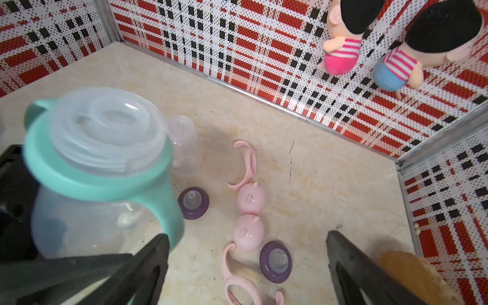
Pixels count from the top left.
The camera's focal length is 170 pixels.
Operator: Is the handle at column 169, row 211 at a distance of less than 31 millimetres from the tips of the gripper fingers?
Robot: No.
